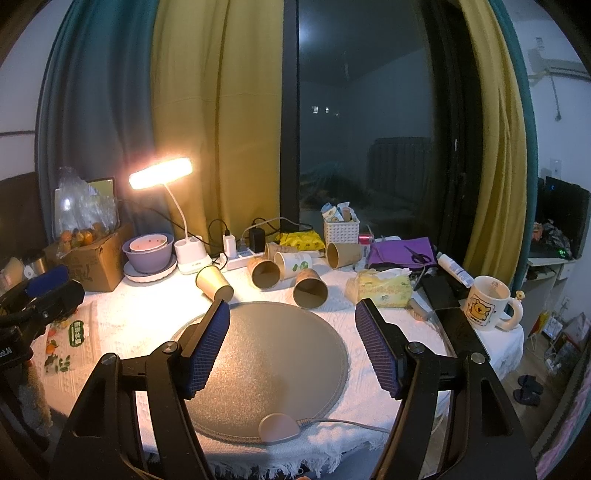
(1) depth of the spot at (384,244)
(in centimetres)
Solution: 66.5 centimetres
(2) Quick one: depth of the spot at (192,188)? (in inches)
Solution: 22.9 inches
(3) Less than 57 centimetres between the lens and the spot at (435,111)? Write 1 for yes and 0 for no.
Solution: 0
